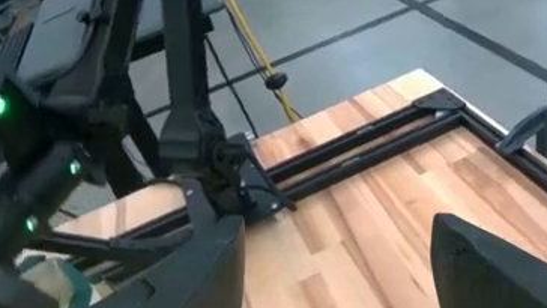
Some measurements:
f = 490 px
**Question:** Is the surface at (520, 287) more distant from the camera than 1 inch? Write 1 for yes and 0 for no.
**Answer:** 1

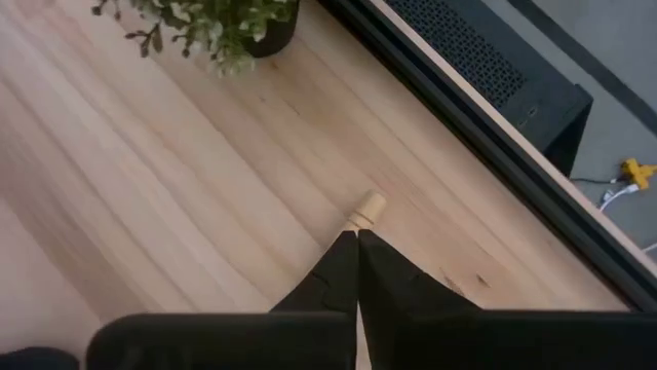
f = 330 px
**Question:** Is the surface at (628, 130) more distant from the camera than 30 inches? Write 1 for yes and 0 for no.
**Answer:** 1

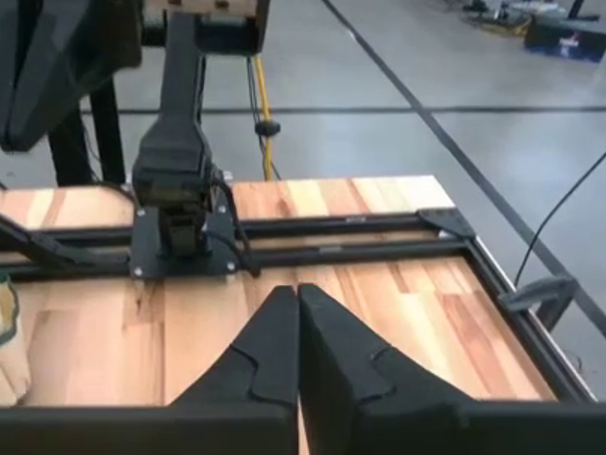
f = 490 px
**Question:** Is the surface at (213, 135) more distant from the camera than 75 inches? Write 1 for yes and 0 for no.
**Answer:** 1

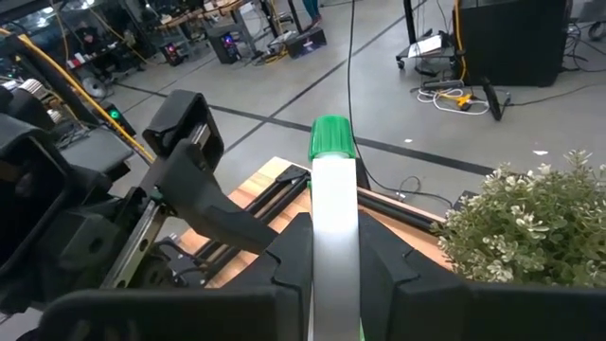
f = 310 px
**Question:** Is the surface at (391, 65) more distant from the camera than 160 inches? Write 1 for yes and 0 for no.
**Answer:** 0

